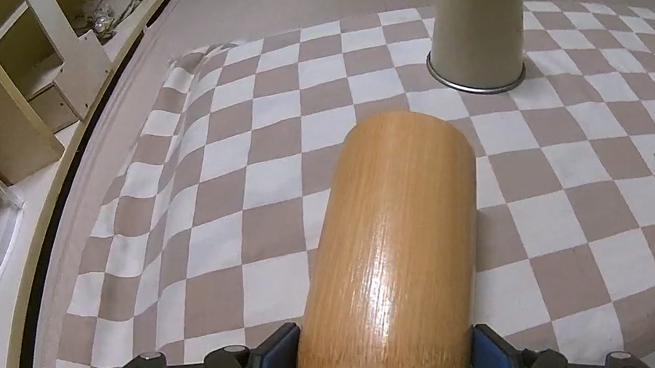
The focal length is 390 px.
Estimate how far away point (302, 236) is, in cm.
22.3
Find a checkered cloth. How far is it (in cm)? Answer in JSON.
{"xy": [623, 228], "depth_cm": 20.5}
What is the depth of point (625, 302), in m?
0.184
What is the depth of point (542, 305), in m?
0.190
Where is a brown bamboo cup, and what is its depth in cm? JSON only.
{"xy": [390, 293], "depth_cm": 12.4}
